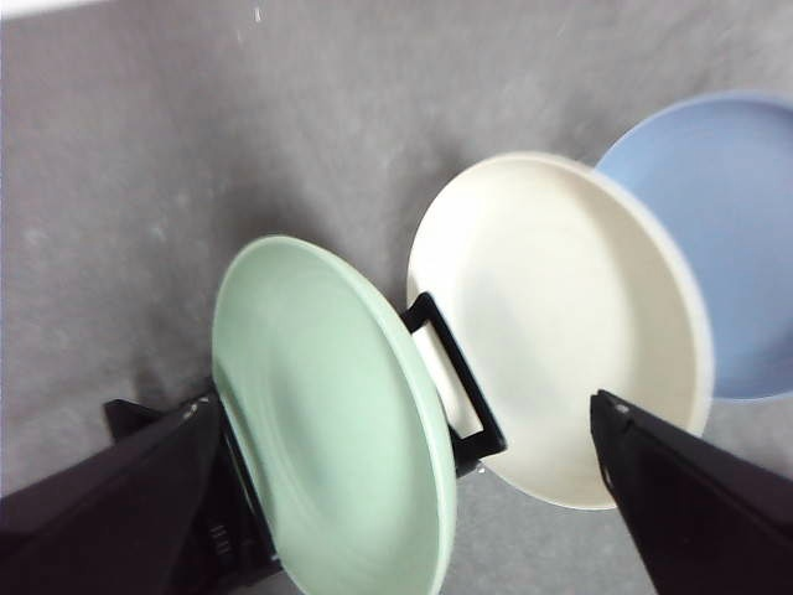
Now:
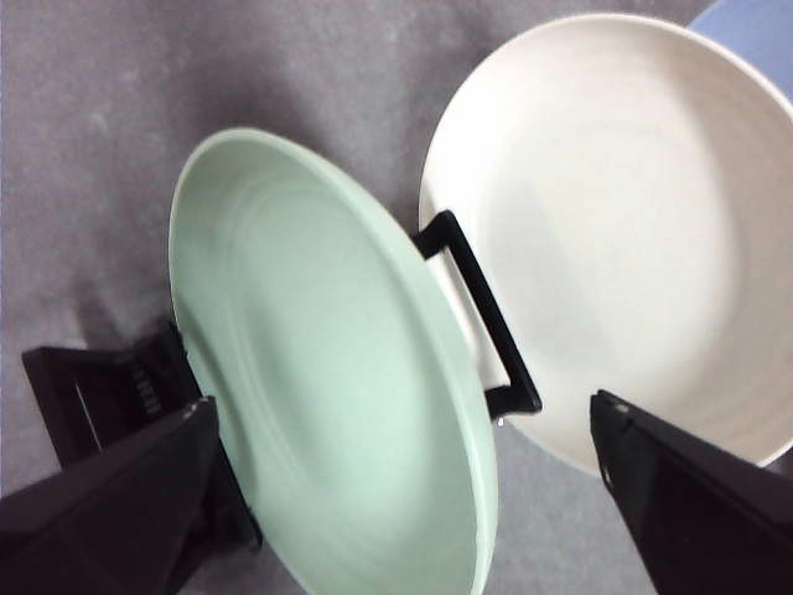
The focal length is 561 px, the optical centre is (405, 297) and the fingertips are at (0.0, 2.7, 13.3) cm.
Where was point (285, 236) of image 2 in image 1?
[305, 312]
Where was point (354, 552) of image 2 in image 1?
[356, 569]
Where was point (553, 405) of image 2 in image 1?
[520, 449]
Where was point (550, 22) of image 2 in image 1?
[493, 159]
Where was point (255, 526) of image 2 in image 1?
[276, 557]
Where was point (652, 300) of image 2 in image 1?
[584, 358]
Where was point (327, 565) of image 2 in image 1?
[334, 585]
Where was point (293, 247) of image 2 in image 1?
[310, 320]
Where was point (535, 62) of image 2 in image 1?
[488, 185]
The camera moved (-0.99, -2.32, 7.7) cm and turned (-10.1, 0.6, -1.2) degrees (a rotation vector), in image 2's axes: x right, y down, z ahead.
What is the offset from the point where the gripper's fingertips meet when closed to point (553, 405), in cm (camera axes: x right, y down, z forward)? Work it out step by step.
In image 1: (520, 449)
Lens distortion: small
Without the rotation = (520, 449) rotated by (10.1, -0.6, 1.2) degrees = (508, 349)
Disparity in y = 349 - 405 = -56 px
Pixels from centre = 349 - 297 = 52 px
Depth = (focal length * move down - pixels from centre * move ahead) / disparity = (561 * (-2.32) - 52 * 7.7) / (-56) = (-1301.52 - 400.4) / (-56) = -1701.92 / (-56) = 30.4 cm
Right of the camera = (x - centre x) * depth / focal length = (553 - 405) * 30.4 / 561 = 8.0 cm
Down from the camera = (y - centre y) * depth / focal length = (405 - 297) * 30.4 / 561 = 5.9 cm
Offset = (right, down, depth) - fingertips = (8.0, 5.9, 30.4) - (0.0, 2.7, 13.3) = (8.0, 3.2, 17.1) cm
Between the fingers? no
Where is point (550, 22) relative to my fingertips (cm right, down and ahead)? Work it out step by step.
In image 1: (493, 159)
Lens distortion: small
Without the rotation = (493, 159) rotated by (10.1, -0.6, 1.2) degrees = (496, 51)
Disparity in x = 496 - 550 = -54 px
Pixels from centre = 496 - 405 = 91 px
Depth = (focal length * move right - pixels from centre * move ahead) / disparity = (561 * (-0.99) - 91 * 7.7) / (-54) = (-555.39 - 700.7) / (-54) = -1256.09 / (-54) = 23.3 cm
Right of the camera = (x - centre x) * depth / focal length = (550 - 405) * 23.3 / 561 = 6.0 cm
Down from the camera = (y - centre y) * depth / focal length = (22 - 297) * 23.3 / 561 = -11.4 cm
Offset = (right, down, depth) - fingertips = (6.0, -11.4, 23.3) - (0.0, 2.7, 13.3) = (6.0, -14.1, 10.0) cm
Between the fingers? no
